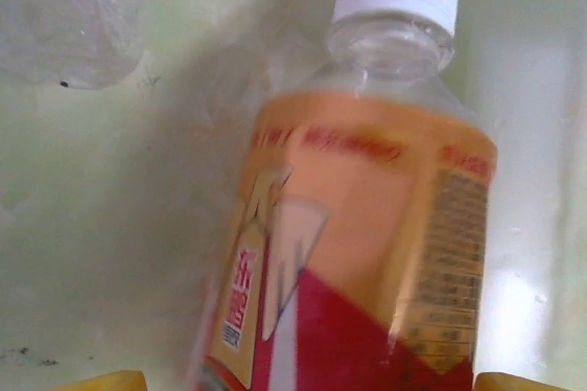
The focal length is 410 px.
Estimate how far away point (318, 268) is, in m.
0.08
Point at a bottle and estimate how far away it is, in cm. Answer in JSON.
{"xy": [337, 371], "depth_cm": 7.1}
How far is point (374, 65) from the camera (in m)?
0.09
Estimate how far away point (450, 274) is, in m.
0.08
